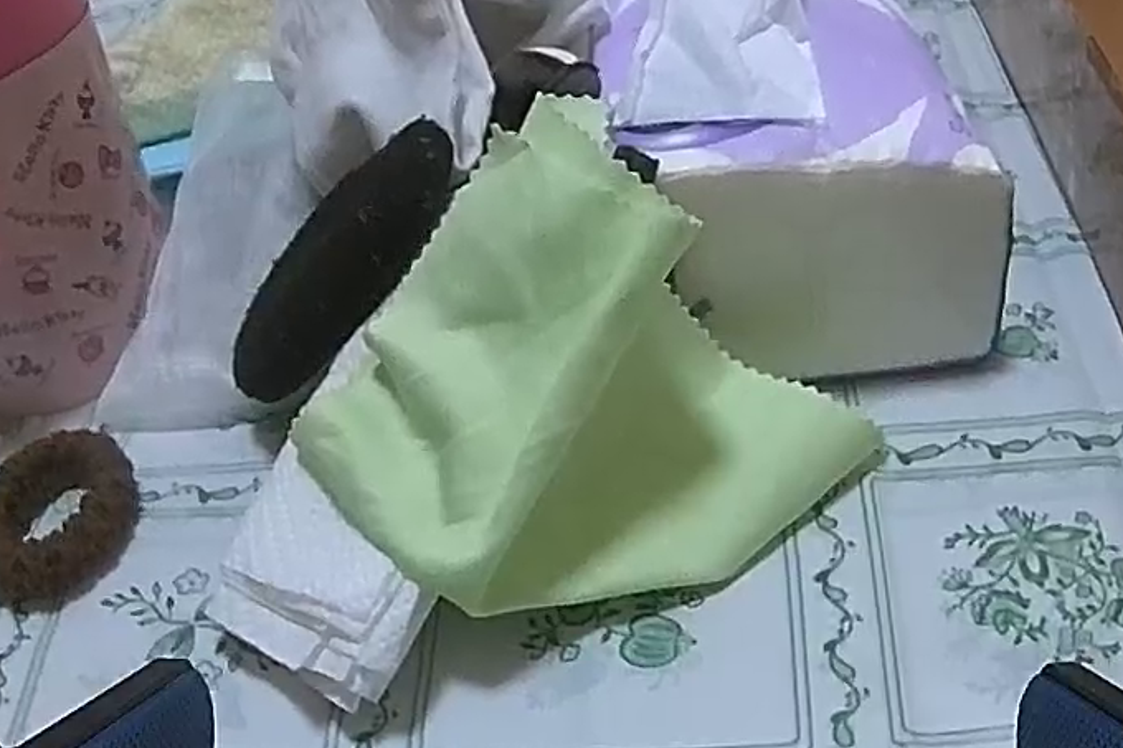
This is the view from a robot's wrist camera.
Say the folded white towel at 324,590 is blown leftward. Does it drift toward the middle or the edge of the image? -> The edge.
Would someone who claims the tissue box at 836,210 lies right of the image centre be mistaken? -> No.
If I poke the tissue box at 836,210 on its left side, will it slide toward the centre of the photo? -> No.
